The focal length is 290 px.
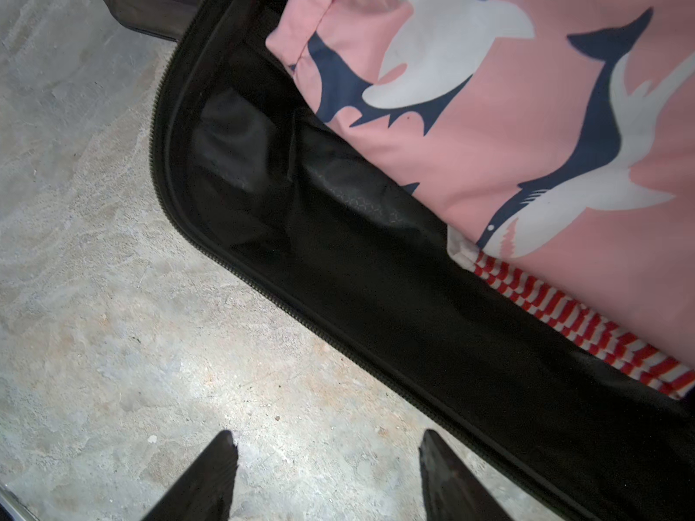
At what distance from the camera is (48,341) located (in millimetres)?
259

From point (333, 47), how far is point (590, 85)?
12.2 cm

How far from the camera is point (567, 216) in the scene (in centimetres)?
16.2

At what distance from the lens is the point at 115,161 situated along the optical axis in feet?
0.908

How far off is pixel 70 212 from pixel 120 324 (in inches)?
4.79

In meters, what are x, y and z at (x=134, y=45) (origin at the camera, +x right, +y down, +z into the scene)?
(-0.216, -0.202, 0.290)

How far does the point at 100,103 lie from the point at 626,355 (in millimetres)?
471

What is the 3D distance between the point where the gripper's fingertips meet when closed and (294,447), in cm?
17.7

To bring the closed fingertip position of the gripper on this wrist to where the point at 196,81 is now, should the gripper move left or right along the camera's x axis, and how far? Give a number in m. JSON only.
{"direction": "left", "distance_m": 0.067}

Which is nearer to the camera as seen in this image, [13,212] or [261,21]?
[261,21]

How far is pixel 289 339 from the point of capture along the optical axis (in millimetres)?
247

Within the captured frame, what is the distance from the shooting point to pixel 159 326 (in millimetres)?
255

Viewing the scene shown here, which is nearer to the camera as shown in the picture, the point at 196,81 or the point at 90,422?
the point at 196,81

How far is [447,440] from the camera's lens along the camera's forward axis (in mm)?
232

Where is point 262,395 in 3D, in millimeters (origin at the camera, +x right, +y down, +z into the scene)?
(-75, 111, 243)

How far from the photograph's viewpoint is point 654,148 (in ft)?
0.476

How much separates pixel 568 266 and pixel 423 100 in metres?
0.112

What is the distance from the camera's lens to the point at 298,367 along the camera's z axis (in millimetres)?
244

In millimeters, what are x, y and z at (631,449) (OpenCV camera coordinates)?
(170, 107, 187)

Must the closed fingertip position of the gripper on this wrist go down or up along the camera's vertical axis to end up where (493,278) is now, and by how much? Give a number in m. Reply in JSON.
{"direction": "up", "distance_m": 0.044}

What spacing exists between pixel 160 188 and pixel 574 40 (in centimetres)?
20.1

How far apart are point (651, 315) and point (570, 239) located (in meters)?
0.048

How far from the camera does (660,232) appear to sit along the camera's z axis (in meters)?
0.153

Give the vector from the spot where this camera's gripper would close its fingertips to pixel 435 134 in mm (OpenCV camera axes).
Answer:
(56, -119, 78)

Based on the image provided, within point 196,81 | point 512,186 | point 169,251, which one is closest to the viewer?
point 196,81

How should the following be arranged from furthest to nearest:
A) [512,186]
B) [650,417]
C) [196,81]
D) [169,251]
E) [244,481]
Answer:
[169,251] > [244,481] > [650,417] > [512,186] > [196,81]
